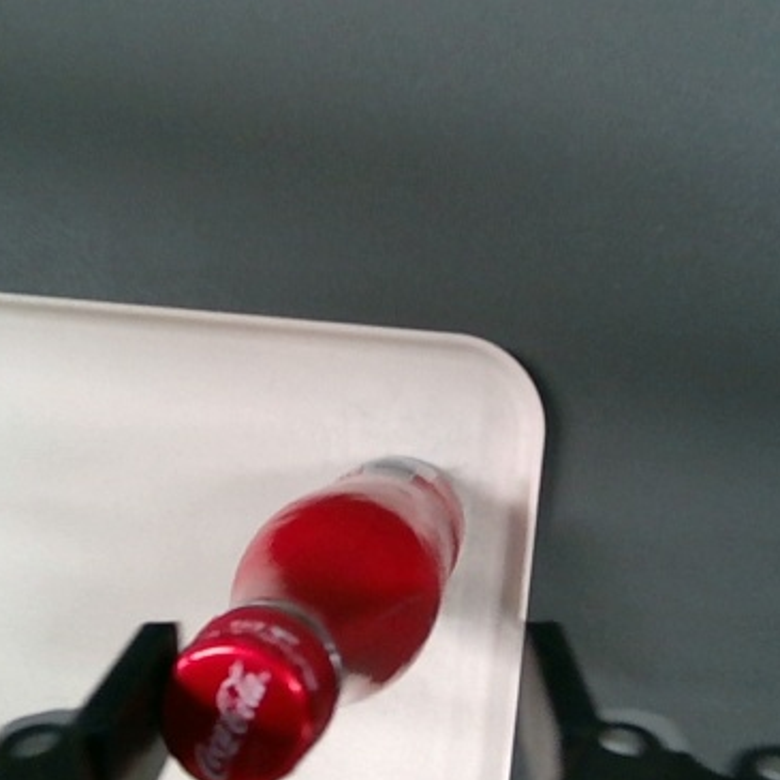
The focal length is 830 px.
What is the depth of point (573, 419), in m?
0.312
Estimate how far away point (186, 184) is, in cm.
33.1
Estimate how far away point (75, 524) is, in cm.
33.1
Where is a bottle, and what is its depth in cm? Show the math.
Pixel: (336, 586)
Opposite edges: (246, 553), (378, 686)
Size in pixels = sqrt((378 - 246)**2 + (686 - 553)**2) = 187 px
Physical size ~ 3.9 cm
Distance = focal length * physical size / size in pixels = 830 * 3.9 / 187 = 17.3 cm
